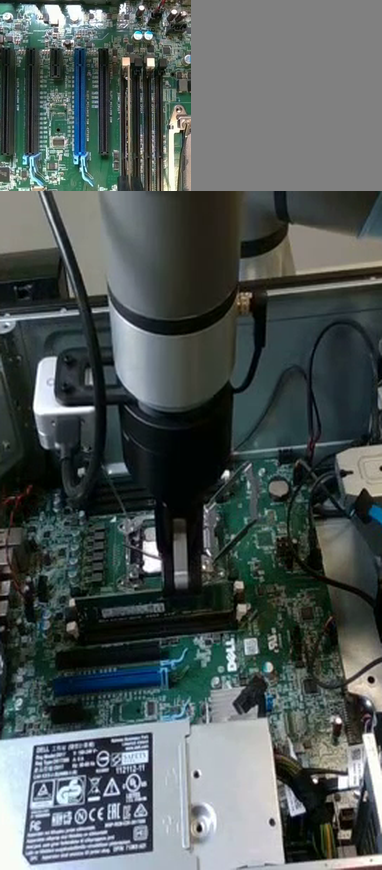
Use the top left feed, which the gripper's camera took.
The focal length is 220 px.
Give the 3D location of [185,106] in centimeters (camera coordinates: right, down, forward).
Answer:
(8.2, 1.0, 19.4)

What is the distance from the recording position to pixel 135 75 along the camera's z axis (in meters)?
0.195

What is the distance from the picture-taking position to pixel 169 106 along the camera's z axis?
195 millimetres

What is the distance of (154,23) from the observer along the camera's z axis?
20.0 cm

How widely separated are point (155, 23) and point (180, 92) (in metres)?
0.067

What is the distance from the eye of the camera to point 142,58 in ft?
0.650

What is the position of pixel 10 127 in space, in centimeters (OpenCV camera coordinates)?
(-7.2, 2.7, 19.1)

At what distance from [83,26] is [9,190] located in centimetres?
15.8

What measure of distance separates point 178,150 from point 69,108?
4.11 inches

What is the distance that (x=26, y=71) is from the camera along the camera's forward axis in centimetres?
19.2

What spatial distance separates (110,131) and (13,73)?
0.323ft

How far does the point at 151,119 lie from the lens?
193 mm

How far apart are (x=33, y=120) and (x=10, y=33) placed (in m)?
0.080

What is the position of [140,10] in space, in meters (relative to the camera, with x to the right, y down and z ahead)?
(0.040, -0.074, 0.191)

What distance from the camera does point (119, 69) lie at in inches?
7.78

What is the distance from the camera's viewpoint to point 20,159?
0.194 m

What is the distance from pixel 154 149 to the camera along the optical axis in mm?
191

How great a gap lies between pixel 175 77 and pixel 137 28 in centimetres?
5.5
